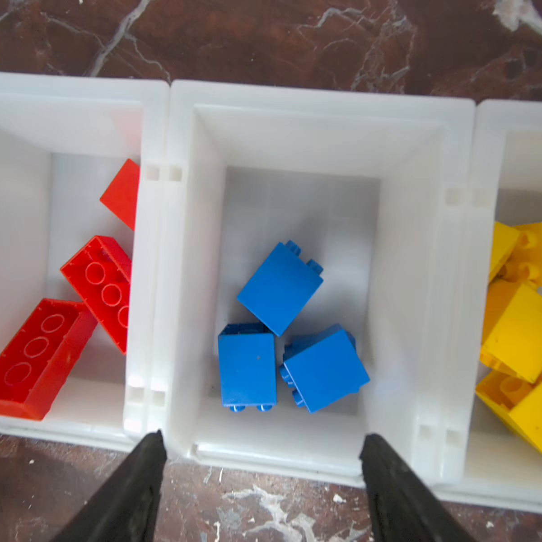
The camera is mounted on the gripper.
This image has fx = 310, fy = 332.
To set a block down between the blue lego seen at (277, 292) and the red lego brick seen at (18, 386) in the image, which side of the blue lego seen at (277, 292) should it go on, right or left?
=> left
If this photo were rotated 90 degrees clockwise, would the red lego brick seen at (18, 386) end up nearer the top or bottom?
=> top
